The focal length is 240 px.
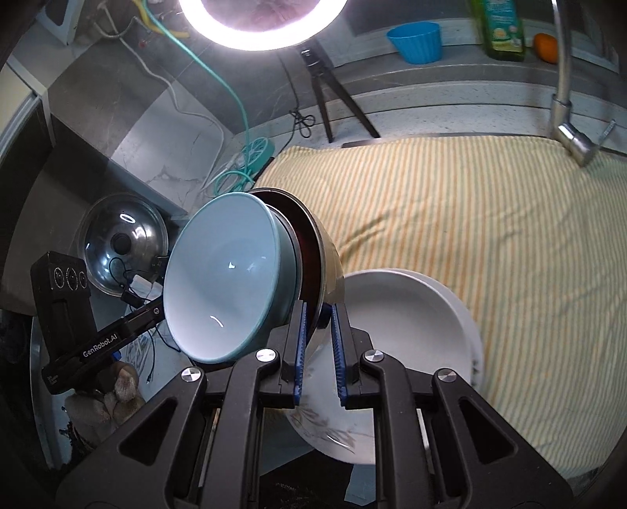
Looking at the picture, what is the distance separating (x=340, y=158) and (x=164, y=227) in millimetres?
563

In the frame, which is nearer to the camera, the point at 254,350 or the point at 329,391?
the point at 254,350

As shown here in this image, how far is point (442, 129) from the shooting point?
0.35 meters

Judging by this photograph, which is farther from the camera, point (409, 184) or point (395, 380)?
point (409, 184)

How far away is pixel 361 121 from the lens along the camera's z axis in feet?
1.29

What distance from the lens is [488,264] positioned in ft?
0.67

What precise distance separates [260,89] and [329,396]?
625 millimetres

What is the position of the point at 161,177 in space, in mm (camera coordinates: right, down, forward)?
(-396, -183, 515)

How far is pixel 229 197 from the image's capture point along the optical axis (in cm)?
15.1

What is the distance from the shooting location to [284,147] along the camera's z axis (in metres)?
0.57

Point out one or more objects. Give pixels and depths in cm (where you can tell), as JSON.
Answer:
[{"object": "striped towel", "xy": [489, 235], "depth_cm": 21.3}, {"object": "steel pot lid", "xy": [121, 242], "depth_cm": 51.4}, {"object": "faucet", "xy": [568, 129]}, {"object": "pale teal bowl", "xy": [223, 282], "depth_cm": 15.5}, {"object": "white bowl", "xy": [412, 332], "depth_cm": 21.2}]

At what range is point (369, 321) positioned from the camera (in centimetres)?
23.6

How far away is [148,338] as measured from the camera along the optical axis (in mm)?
533

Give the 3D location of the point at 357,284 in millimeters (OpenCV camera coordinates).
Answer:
(40, 35, 226)

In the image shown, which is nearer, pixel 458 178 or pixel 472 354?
pixel 472 354

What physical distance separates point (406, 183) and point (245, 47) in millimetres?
337

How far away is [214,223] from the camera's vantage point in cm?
16.2

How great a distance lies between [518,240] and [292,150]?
1.453 ft
